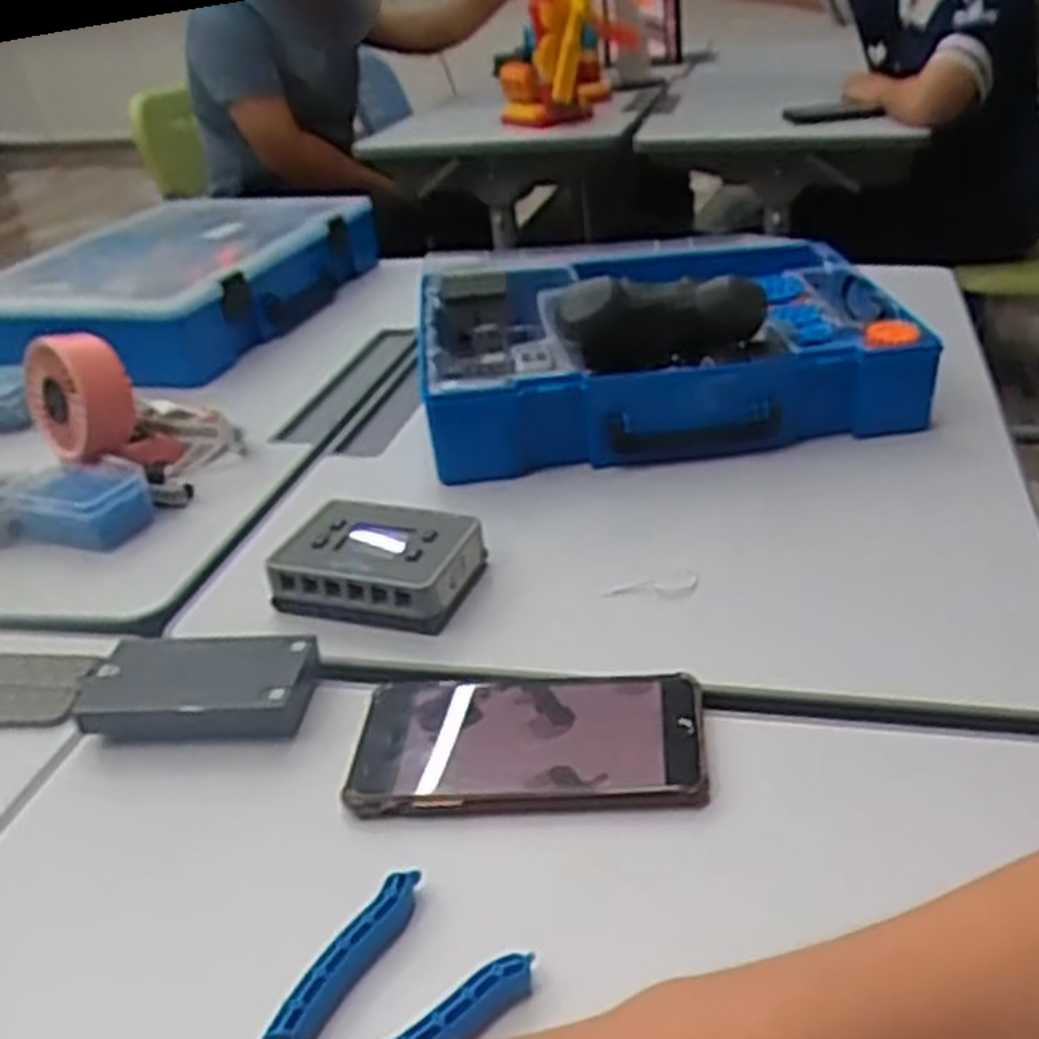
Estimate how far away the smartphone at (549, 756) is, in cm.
46.1
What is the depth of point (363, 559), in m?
0.55
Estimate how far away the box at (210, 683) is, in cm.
48.9
